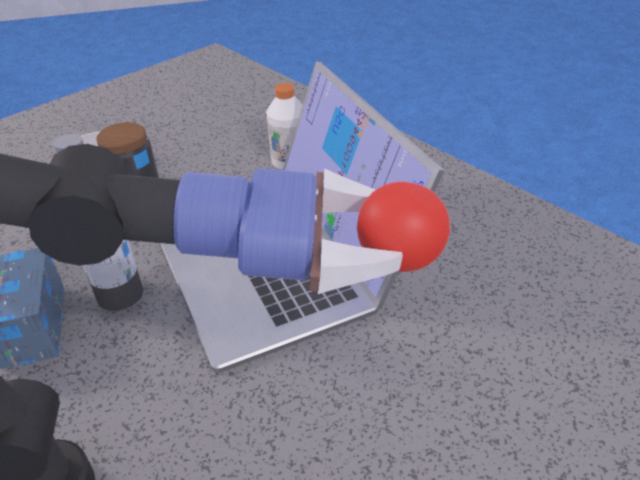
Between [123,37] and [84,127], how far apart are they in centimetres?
253.2

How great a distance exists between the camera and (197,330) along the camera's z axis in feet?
2.431

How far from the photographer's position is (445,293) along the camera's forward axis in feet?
2.588

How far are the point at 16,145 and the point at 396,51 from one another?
2378 mm

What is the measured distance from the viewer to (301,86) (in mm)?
1252

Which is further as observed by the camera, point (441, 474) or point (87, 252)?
point (441, 474)

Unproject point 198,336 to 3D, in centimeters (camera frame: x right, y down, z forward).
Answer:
(-14.6, 11.6, 74.3)

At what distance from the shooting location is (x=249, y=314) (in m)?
0.757

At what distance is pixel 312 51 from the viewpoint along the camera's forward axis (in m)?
3.188

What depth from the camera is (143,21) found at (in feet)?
11.818

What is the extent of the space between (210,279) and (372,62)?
247.0 centimetres

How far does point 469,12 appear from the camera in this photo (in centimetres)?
352.7

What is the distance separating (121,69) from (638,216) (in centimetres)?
243.4

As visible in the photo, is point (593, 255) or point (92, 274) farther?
point (593, 255)

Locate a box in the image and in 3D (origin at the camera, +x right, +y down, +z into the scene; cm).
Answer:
(29, 308), at (-32.5, 7.7, 69.1)

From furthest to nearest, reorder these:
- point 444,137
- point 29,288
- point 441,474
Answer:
point 444,137 > point 29,288 > point 441,474

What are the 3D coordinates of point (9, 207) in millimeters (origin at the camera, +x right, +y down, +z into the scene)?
(-201, -21, 400)

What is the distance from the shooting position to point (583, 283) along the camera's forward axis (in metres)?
0.794
